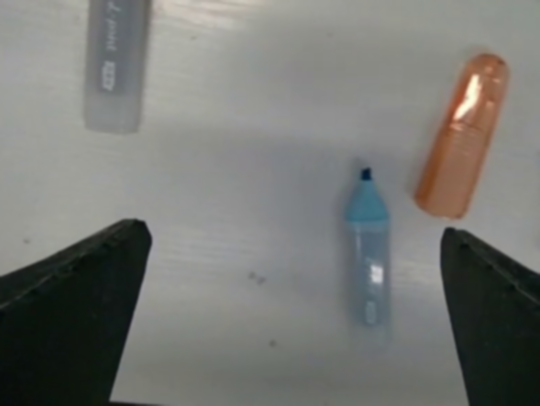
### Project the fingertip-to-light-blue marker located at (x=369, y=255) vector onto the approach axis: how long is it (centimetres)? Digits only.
7

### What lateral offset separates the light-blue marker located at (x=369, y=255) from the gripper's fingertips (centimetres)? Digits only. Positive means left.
-3

